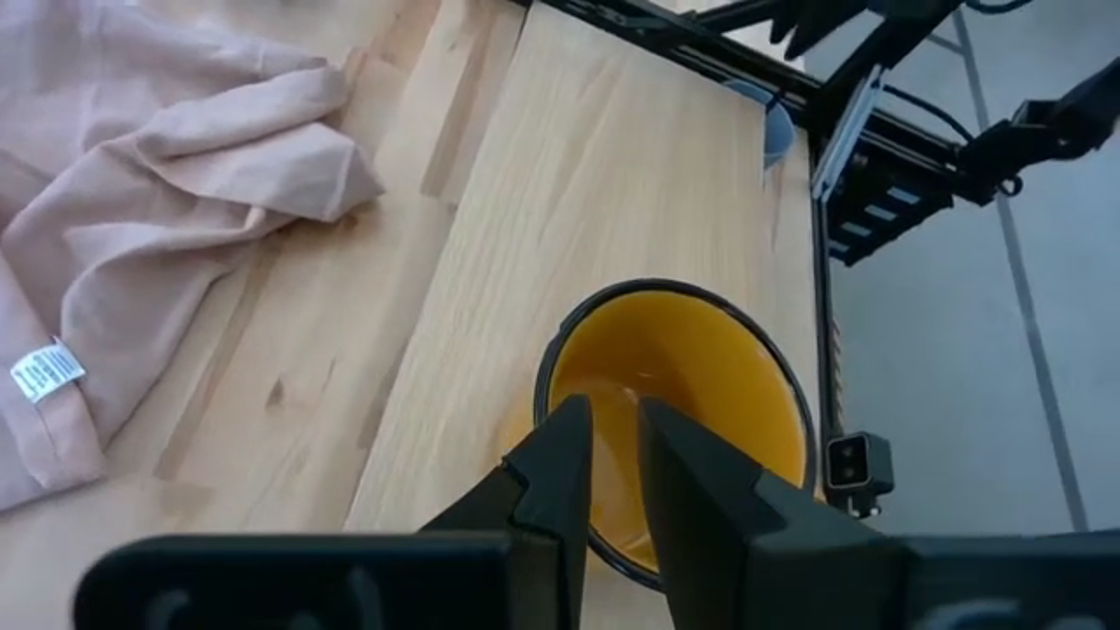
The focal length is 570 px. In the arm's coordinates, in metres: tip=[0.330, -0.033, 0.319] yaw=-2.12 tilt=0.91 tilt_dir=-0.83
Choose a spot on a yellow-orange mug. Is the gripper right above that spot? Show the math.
Yellow-orange mug: at (655, 340)
Going straight down, the gripper lands at: (417, 573)
Error right in the image ~ 0.064 m
Error up in the image ~ 0.076 m
Image right, in the arm's axes = (cos(yaw), sin(yaw)) = (cos(-2.12), sin(-2.12)) = (-0.522, -0.853)
Image up, in the arm's axes = (-sin(yaw), cos(yaw)) = (0.853, -0.522)
Move = error right * image right + error up * image up = 0.064 * (-0.522, -0.853) + 0.076 * (0.853, -0.522) = (0.031, -0.094) m
New position = tip + move = (0.330, -0.033) + (0.031, -0.094) = (0.361, -0.127) m
Length of the move = sqrt(0.031**2 + (-0.094)**2) = 0.099 m
Lined up (within 0.02 m)? 0.099 >= 0.02, so no
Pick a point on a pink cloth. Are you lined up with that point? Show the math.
Pink cloth: at (168, 151)
Going straight down, the gripper lands at: (417, 573)
Error right in the image ~ -0.210 m
Error up in the image ~ 0.257 m
Image right, in the arm's axes = (cos(yaw), sin(yaw)) = (cos(-2.12), sin(-2.12)) = (-0.522, -0.853)
Image up, in the arm's axes = (-sin(yaw), cos(yaw)) = (0.853, -0.522)
Move = error right * image right + error up * image up = -0.210 * (-0.522, -0.853) + 0.257 * (0.853, -0.522) = (0.329, 0.045) m
New position = tip + move = (0.330, -0.033) + (0.329, 0.045) = (0.659, 0.012) m
Length of the move = sqrt(0.329**2 + 0.045**2) = 0.332 m
Lined up (within 0.02 m)? 0.332 >= 0.02, so no
